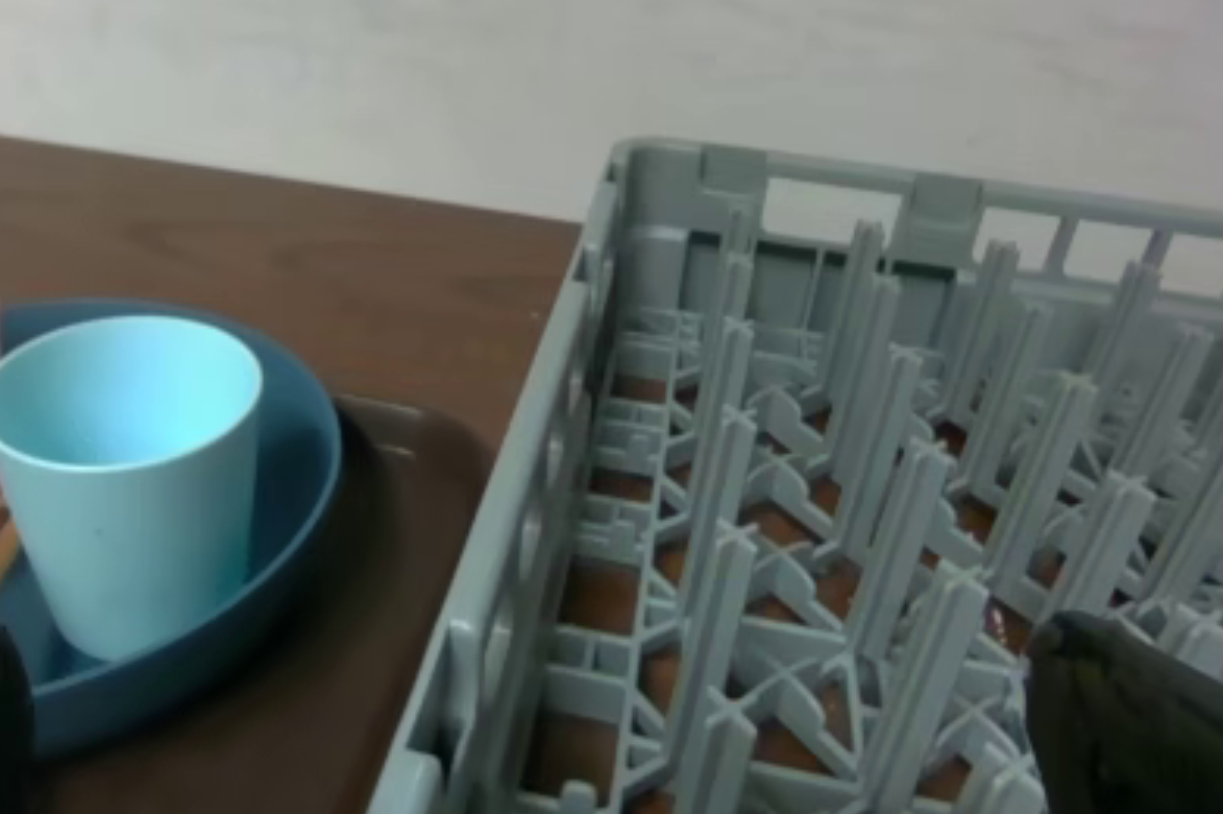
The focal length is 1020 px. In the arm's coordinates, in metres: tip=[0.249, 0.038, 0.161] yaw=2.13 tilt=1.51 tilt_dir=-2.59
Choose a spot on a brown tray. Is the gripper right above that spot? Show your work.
Brown tray: pixel (208, 809)
Going straight down, the gripper lands: below the image
Offset right in the image ~ -0.073 m
Offset up in the image ~ 0.110 m
Image right, in the arm's axes = (cos(yaw), sin(yaw)) = (cos(2.13), sin(2.13)) = (-0.531, 0.848)
Image up, in the arm's axes = (-sin(yaw), cos(yaw)) = (-0.848, -0.531)
Move = offset right * image right + offset up * image up = -0.073 * (-0.531, 0.848) + 0.110 * (-0.848, -0.531) = (-0.055, -0.120) m
Goal = tip + move = (0.249, 0.038) + (-0.055, -0.120) = (0.194, -0.082) m
Distance to move = sqrt((-0.055)**2 + (-0.120)**2) = 0.132 m
Lined up (within 0.02 m)? 0.132 >= 0.02, so no
